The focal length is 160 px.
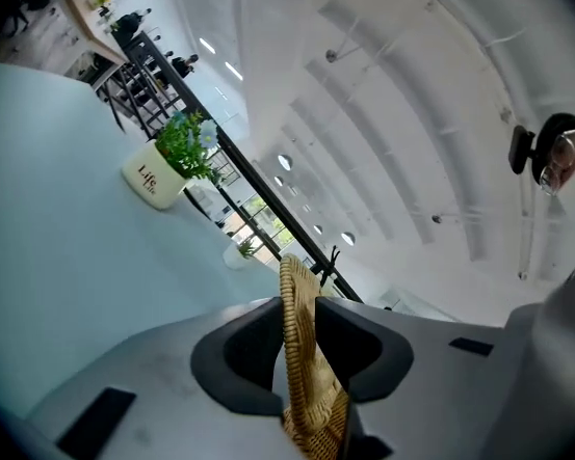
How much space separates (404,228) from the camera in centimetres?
387.2

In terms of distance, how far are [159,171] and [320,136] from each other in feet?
16.062

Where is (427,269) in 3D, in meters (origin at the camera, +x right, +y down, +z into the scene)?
(3.526, 1.057, 3.103)

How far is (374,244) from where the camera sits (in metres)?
5.366

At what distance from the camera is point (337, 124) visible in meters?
3.349

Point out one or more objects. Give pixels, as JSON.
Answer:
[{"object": "wicker lid", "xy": [313, 398]}]

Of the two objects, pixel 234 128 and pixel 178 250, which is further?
pixel 234 128

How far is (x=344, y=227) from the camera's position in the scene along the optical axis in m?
6.782

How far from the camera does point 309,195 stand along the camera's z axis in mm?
6845

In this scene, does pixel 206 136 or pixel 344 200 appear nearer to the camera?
pixel 206 136

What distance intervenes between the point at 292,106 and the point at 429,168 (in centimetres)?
412.6

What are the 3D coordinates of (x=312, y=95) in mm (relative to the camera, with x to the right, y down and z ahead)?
(593, -3436, 3184)

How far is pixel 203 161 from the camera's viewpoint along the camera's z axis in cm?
26.4

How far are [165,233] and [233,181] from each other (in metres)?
7.049

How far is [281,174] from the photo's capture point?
688.7 cm

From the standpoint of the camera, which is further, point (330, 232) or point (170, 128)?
point (330, 232)

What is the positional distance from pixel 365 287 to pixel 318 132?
489.2 cm

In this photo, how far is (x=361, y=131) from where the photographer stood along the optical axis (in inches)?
115.56
